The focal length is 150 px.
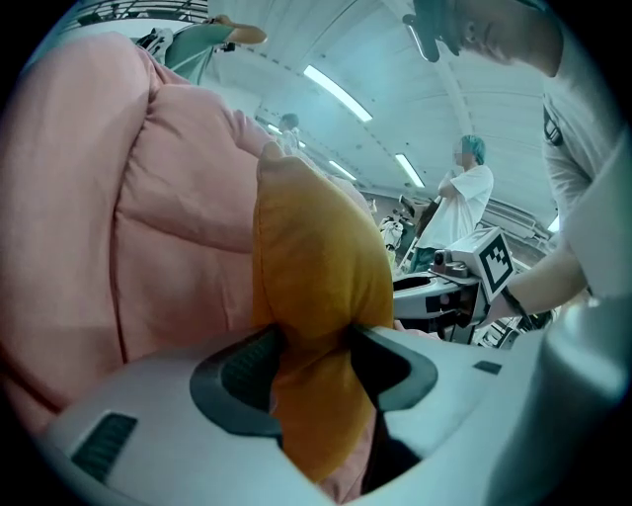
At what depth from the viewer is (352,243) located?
95 mm

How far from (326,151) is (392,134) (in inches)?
94.76

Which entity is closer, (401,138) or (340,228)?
(340,228)

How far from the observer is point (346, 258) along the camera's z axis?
0.307 feet

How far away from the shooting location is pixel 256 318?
91 mm

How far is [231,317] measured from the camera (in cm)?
17.2

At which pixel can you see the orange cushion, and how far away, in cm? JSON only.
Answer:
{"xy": [316, 286], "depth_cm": 8.7}

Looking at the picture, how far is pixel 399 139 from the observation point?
2.339m

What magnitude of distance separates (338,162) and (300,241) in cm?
531.1

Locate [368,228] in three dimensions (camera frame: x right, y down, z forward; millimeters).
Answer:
(40, -17, 107)

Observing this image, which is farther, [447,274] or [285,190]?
[447,274]

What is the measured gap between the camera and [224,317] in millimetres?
165

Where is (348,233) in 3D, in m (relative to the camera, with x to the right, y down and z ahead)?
(0.021, -0.012, 0.093)

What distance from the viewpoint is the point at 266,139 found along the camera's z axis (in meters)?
0.188

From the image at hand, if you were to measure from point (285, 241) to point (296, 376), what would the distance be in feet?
0.304

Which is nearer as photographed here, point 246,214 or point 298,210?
point 298,210

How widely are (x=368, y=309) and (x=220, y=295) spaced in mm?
172

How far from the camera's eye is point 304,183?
0.278 ft
